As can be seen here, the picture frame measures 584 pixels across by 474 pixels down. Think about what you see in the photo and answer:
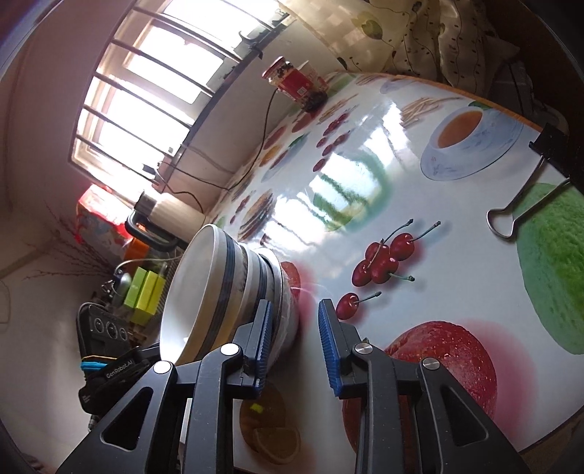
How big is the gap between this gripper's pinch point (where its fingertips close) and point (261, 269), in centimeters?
3.4

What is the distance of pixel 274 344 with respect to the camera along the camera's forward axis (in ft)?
0.42

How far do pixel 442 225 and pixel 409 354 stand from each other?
0.247 ft

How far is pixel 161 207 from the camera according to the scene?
22.52 inches

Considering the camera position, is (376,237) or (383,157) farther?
(383,157)

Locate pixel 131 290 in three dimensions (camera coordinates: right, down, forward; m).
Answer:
(-0.554, 0.149, 0.625)

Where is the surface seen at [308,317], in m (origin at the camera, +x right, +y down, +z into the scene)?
(0.012, 0.053, 0.163)

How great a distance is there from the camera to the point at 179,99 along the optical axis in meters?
0.60

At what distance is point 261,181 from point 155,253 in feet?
1.94

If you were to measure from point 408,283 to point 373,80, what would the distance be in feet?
1.09

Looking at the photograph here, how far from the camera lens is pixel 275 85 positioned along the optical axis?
377 mm

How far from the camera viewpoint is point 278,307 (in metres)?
0.14

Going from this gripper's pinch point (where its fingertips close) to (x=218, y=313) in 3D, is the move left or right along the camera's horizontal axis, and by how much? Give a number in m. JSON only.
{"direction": "left", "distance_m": 0.040}

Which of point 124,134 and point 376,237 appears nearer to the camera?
point 376,237

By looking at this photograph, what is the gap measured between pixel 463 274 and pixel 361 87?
0.34 m

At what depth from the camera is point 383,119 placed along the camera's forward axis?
20.1 cm

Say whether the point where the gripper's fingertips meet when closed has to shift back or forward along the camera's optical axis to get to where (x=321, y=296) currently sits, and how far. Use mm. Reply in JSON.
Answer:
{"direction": "forward", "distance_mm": 33}

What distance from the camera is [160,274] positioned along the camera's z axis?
2.336 ft

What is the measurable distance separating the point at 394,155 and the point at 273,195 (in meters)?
0.20

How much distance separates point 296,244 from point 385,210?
9.8cm

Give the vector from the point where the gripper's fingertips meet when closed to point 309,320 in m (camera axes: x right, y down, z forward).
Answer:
(0.012, 0.018, 0.031)

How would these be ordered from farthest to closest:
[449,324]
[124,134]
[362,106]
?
[124,134] > [362,106] > [449,324]

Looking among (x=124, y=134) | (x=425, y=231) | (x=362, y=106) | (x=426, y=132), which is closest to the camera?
(x=425, y=231)

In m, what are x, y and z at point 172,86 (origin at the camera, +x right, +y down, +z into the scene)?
(-0.427, -0.573, 0.561)

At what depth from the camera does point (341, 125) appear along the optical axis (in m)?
0.27

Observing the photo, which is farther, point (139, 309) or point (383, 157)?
point (139, 309)

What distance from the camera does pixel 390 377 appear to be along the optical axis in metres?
0.06
